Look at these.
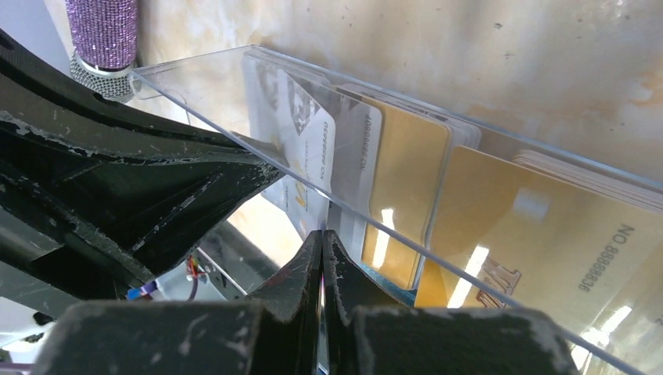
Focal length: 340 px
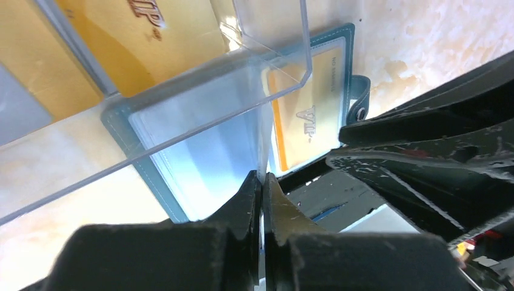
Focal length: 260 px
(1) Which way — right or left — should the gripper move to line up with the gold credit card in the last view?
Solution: Left
